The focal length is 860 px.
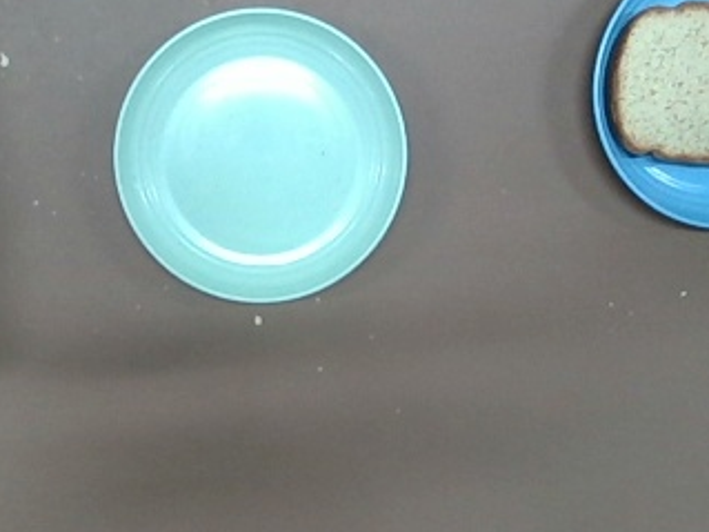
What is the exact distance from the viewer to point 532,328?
0.65 m

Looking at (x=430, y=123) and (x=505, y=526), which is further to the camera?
(x=505, y=526)

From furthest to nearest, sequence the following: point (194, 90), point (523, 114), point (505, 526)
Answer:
point (505, 526)
point (523, 114)
point (194, 90)

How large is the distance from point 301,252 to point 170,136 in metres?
0.12

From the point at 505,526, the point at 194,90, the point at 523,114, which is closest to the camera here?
the point at 194,90

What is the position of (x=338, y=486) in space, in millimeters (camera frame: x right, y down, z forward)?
(-13, 164, 649)

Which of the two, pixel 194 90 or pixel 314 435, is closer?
pixel 194 90

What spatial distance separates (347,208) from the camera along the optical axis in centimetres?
60.2

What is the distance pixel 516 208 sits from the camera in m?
0.63

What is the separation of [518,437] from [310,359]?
16.8cm

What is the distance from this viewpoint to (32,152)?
579 mm

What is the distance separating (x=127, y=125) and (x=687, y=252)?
0.41 m

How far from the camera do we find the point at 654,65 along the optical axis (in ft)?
1.98

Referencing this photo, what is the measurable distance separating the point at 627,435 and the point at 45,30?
0.52m

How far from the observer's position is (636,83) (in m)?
0.60

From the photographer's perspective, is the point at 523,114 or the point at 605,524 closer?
the point at 523,114

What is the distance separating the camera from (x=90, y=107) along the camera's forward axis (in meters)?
0.58

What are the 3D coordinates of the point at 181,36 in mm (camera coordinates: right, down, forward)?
(-115, -151, 554)

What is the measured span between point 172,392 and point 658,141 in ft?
1.26

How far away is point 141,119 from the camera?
568mm

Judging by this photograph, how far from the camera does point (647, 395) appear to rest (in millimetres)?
667

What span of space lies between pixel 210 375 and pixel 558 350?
257 mm

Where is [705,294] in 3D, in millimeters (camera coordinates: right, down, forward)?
(256, 21, 660)
